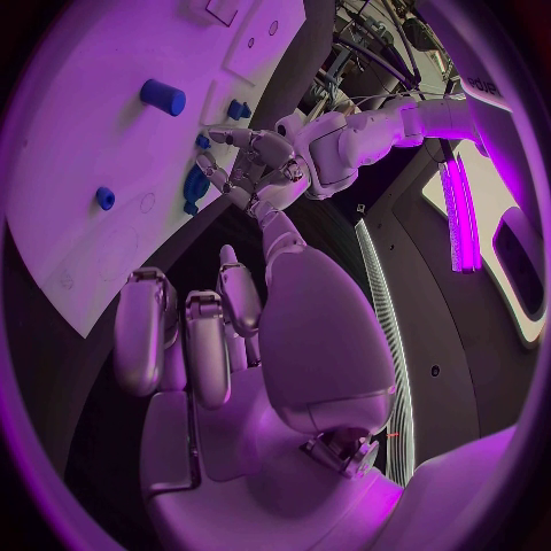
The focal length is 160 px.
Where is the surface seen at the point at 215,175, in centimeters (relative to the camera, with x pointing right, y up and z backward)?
(-7.8, 11.2, -19.3)

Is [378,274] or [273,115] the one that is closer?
[273,115]

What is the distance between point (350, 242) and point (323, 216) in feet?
2.12

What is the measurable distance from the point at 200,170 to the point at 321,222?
71.60 inches

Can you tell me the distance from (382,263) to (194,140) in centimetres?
244.1

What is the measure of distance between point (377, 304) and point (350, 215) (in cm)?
153.8

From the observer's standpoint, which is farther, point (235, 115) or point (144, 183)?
point (235, 115)

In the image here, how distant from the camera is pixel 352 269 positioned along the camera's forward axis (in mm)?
1859

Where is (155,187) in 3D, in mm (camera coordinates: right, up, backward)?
(-145, 88, -151)

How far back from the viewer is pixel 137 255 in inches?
6.85

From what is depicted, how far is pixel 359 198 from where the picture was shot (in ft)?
8.21

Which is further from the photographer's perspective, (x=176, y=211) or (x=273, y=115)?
(x=273, y=115)

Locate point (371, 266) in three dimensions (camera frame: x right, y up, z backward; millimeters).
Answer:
(1556, 98, -2105)

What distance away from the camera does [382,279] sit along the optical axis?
1.83 m

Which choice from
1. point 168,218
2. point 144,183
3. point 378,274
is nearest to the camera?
point 144,183

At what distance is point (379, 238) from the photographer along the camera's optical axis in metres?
2.11

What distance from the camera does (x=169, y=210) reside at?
0.674 feet

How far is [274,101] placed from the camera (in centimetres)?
32.0

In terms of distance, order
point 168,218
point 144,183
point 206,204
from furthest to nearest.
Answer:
point 206,204 → point 168,218 → point 144,183

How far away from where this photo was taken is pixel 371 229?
235.5 centimetres

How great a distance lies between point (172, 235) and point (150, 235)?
0.243ft

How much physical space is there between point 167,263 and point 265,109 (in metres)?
0.39

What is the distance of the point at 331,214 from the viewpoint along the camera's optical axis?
215.1 centimetres
